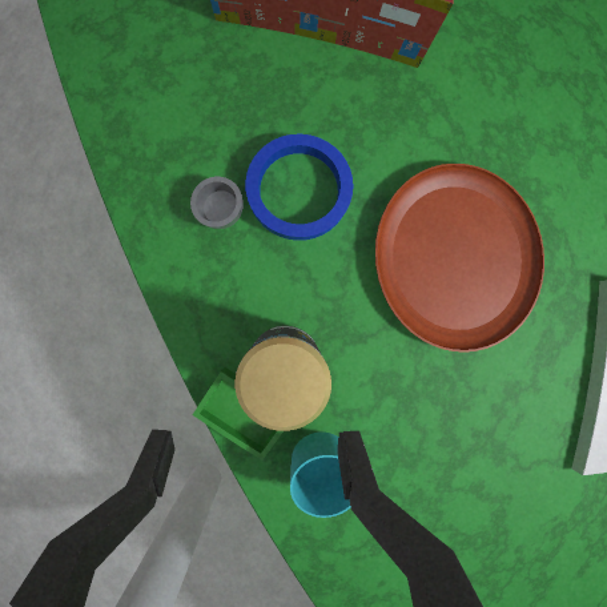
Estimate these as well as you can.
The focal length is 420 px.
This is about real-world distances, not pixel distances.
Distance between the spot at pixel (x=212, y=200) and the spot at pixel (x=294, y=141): 0.098 m
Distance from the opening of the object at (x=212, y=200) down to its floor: 0.026 m
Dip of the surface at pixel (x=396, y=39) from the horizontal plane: 90°
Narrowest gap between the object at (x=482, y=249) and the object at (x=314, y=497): 0.123 m
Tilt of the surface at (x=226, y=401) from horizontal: 0°
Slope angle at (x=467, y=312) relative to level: 0°
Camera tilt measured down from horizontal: 88°
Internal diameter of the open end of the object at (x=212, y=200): 0.038 m
